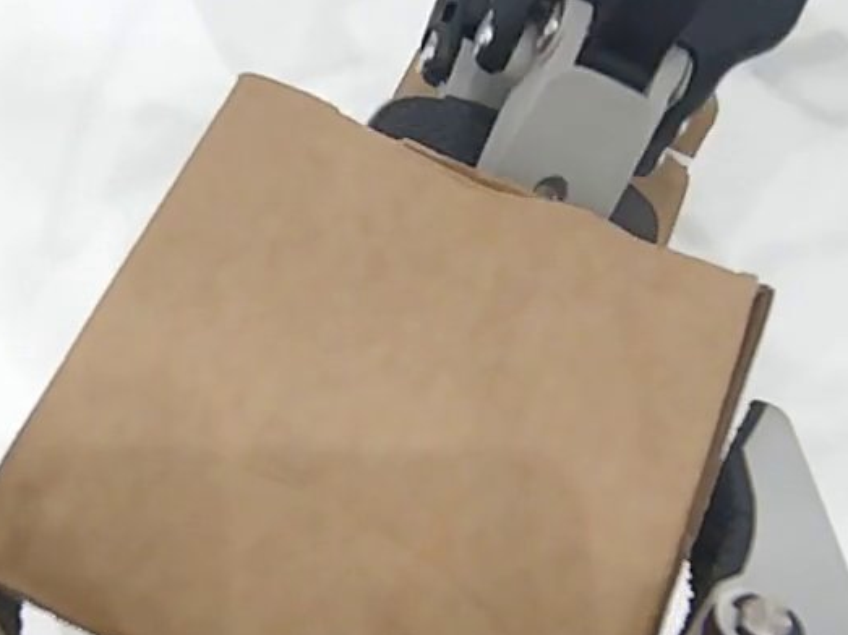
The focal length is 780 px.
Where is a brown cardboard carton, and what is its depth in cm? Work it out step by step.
Location: (375, 444)
Opposite edges: (82, 335), (672, 578)
Apparent size = √((672 - 82)² + (578 - 335)²) = 638 px
Real size ≈ 8.1 cm
Depth = focal length × real size / apparent size = 780 × 8.1 / 638 = 9.9 cm
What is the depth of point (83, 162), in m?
0.206
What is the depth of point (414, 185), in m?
0.113
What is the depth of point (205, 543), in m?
0.093
